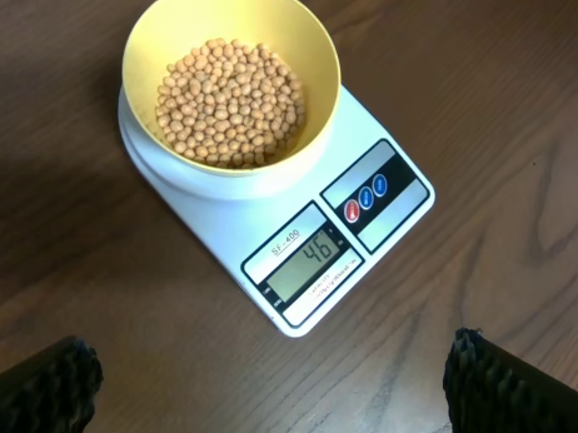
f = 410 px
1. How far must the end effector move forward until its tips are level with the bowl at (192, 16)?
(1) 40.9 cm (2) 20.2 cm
2
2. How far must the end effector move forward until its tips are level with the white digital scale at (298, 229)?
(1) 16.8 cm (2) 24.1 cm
1
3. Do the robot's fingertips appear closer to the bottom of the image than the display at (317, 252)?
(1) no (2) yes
2
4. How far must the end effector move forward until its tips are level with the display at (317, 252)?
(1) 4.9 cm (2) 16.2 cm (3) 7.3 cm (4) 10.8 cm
2
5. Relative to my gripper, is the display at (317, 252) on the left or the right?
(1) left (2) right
2
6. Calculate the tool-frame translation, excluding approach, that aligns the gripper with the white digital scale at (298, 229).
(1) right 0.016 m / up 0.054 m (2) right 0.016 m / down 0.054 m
2
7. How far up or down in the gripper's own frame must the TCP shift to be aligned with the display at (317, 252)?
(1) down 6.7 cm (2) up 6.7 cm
1
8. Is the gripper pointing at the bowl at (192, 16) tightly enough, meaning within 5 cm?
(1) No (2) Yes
1
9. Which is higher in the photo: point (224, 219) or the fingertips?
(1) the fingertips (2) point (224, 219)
2
